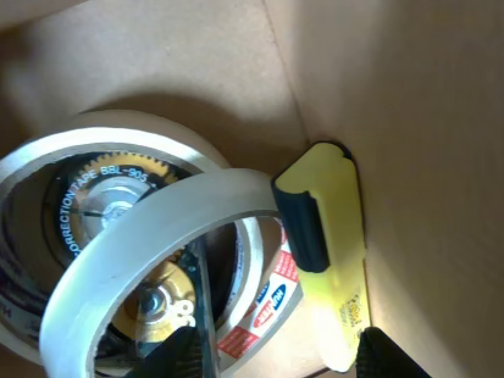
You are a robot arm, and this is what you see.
### distance from fingertips to the yellow highlighter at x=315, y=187?
4.2 centimeters

### Is the white tape roll at x=228, y=193 on the left or right of the gripper as seen in the photo?
left

### Estimate the vertical offset, in the gripper frame, from the end-effector axis to the white tape roll at x=228, y=193.
up: 3.1 centimeters

### tcp to the white tape roll at x=228, y=193 along the approach axis, how far
2.3 centimeters

